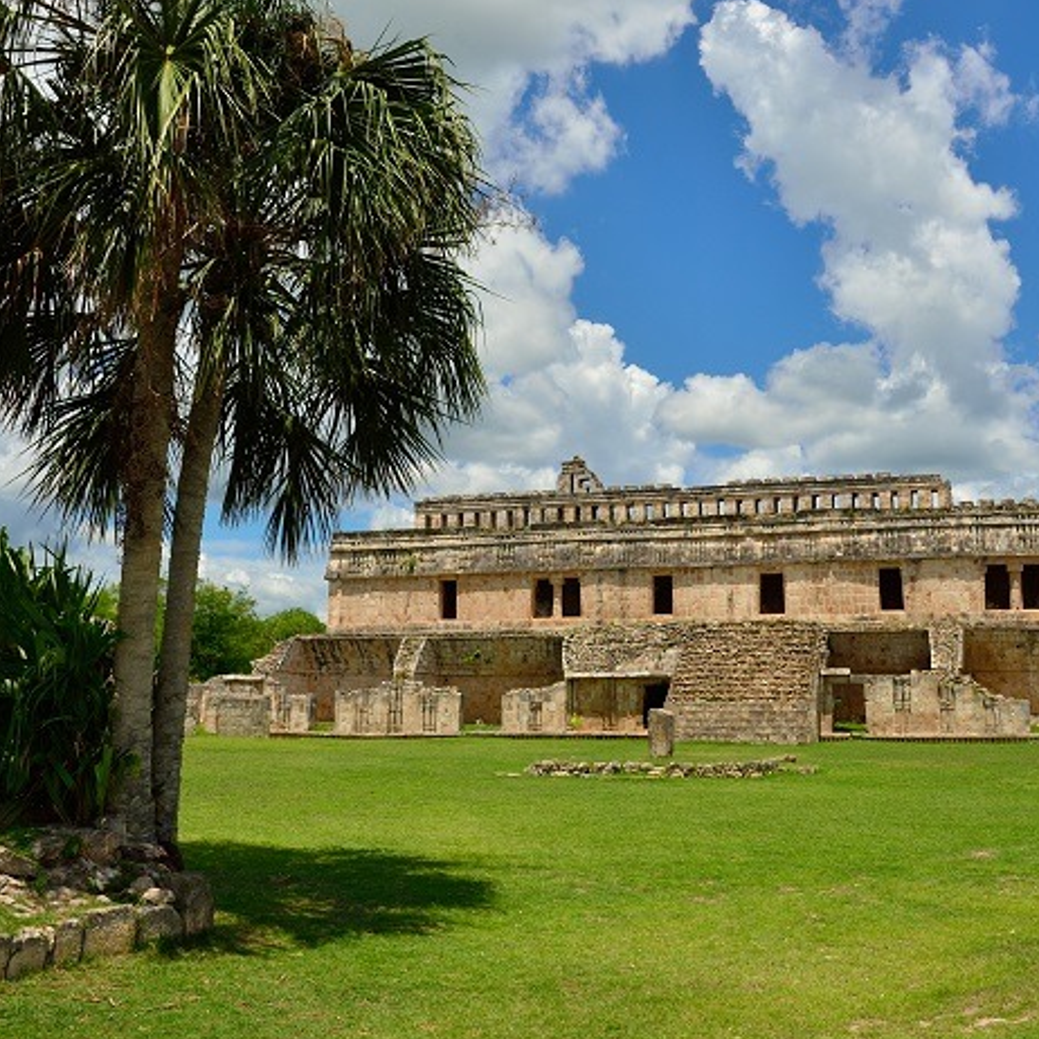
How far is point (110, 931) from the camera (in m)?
6.047
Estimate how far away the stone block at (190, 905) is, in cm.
667.6
